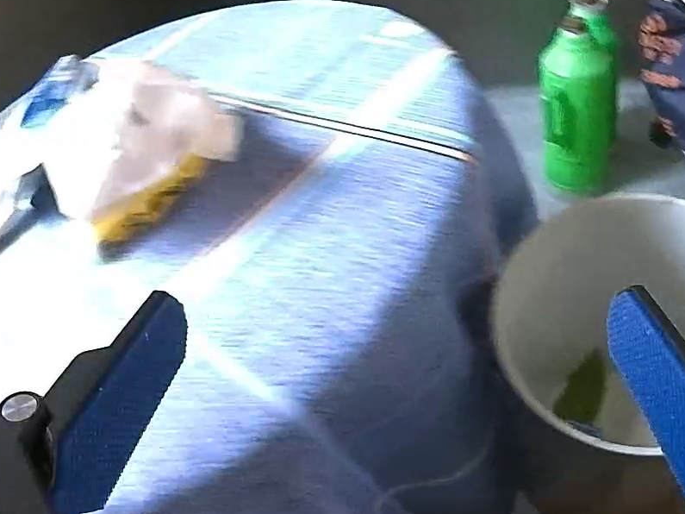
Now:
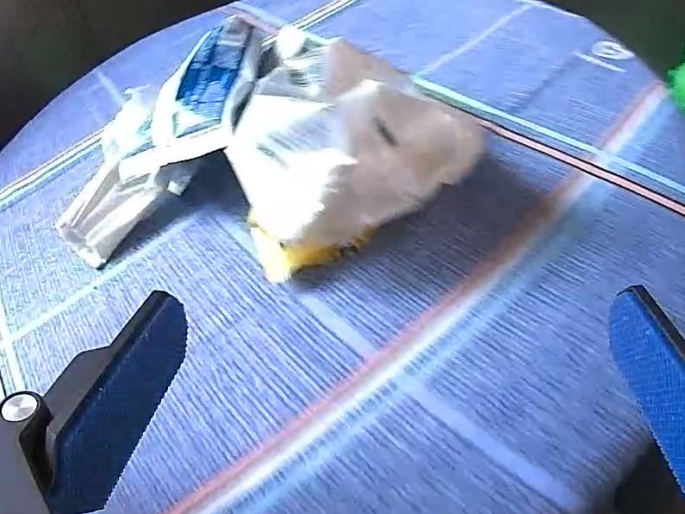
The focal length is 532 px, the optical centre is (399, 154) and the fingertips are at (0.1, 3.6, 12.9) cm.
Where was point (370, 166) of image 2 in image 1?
[131, 149]
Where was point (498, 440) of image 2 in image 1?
[230, 358]
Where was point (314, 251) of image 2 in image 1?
[106, 228]
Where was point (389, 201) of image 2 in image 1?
[149, 175]
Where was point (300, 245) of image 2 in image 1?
[91, 219]
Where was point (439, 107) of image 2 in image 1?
[196, 93]
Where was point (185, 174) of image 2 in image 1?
[30, 188]
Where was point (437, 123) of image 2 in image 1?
[183, 104]
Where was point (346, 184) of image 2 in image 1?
[112, 162]
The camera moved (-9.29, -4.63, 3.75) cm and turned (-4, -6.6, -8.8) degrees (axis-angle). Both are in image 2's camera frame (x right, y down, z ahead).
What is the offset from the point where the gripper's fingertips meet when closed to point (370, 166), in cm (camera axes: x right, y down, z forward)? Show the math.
In image 1: (131, 149)
Lens distortion: too large to triangulate
Depth by eye: about 21.6 cm
Right of the camera = (x - centre x) * depth / focal length = (370 - 399) * 21.6 / 532 = -1.2 cm
Down from the camera = (y - centre y) * depth / focal length = (166 - 154) * 21.6 / 532 = 0.5 cm
Offset = (right, down, depth) - fingertips = (-1.2, 0.5, 21.6) - (0.1, 3.6, 12.9) = (-1.3, -3.1, 8.7) cm
Would the fingertips close on that exact spot? no
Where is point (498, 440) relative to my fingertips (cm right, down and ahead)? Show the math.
In image 1: (230, 358)
Lens distortion: too large to triangulate
Depth by eye: about 17.4 cm
Right of the camera: about 3.7 cm
Down from the camera: about 10.6 cm
Offset = (right, down, depth) - fingertips = (3.7, 10.6, 17.4) - (0.1, 3.6, 12.9) = (3.6, 7.0, 4.5) cm
Would the fingertips close on that exact spot? no
